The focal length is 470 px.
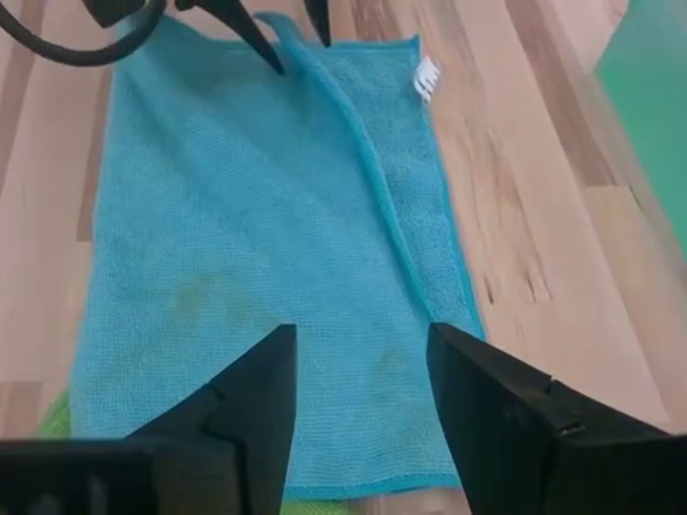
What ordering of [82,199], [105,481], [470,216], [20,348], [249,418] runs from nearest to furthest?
[105,481], [249,418], [20,348], [82,199], [470,216]

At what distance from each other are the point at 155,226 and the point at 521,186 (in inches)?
8.98

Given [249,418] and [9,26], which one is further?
[9,26]

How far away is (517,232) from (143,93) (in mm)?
250

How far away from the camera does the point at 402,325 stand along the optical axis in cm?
25.0

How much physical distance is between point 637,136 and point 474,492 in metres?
0.335

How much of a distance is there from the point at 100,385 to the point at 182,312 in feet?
0.164

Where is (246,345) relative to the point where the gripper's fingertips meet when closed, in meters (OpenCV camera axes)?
(-0.053, 0.025, 0.122)

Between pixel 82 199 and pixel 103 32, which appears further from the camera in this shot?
pixel 103 32

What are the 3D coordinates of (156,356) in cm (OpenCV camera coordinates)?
(-9.1, 4.8, 21.9)

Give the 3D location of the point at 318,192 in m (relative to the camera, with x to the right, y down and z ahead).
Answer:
(-0.015, -0.039, 0.276)

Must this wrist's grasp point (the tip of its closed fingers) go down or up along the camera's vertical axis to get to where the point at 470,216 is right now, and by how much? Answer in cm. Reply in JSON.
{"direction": "up", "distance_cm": 4.4}

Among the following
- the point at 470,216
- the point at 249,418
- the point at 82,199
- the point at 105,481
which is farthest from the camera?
the point at 470,216

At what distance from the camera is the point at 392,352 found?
242 millimetres

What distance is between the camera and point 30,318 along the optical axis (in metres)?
0.220

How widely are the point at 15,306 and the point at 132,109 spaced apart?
0.443 ft

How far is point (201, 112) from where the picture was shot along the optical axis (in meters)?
0.287

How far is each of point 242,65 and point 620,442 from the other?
0.316 metres

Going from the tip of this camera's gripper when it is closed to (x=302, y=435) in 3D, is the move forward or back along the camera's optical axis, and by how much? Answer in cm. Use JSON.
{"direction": "forward", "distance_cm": 10.7}

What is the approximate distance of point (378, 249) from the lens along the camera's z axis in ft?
0.875

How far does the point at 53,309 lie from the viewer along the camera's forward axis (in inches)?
8.81

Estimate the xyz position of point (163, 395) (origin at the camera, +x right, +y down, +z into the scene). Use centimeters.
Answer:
(-8.4, 6.5, 21.1)

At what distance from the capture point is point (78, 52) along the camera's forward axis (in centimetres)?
29.6

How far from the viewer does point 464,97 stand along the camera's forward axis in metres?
0.335

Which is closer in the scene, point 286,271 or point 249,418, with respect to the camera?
point 249,418

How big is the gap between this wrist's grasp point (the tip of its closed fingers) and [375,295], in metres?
0.146

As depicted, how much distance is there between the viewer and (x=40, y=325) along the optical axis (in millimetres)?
220
